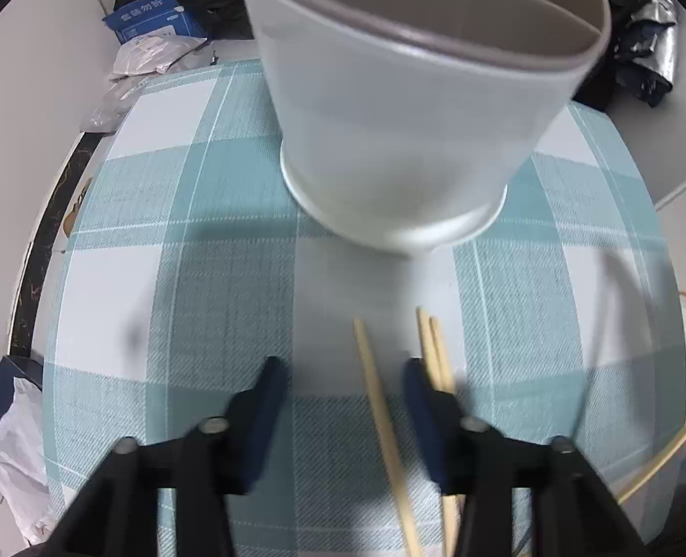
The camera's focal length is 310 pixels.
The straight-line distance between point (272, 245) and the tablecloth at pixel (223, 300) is 0.034m.
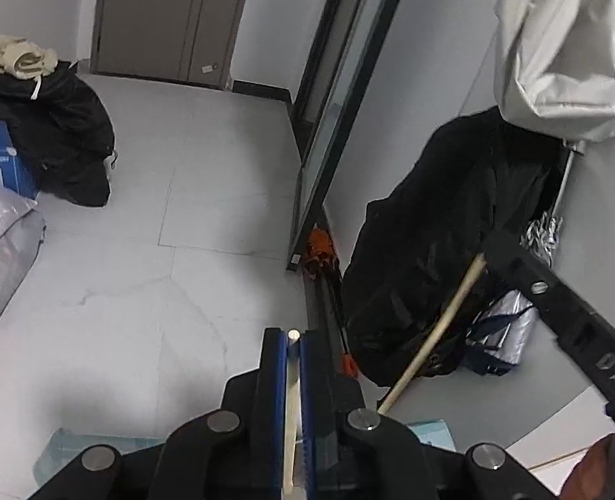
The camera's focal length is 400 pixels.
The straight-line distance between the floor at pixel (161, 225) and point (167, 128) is 0.700m.
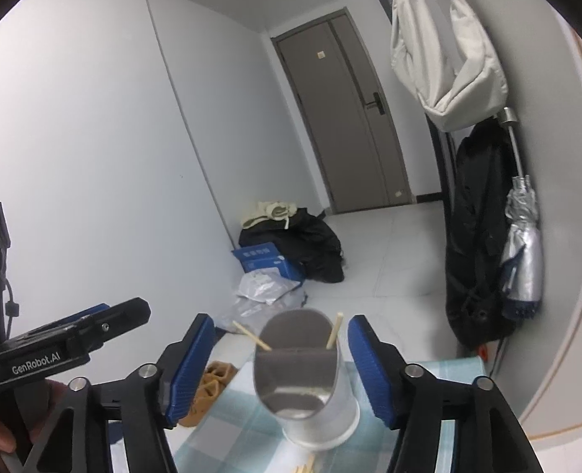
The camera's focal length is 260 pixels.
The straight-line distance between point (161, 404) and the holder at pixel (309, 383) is 0.249m.
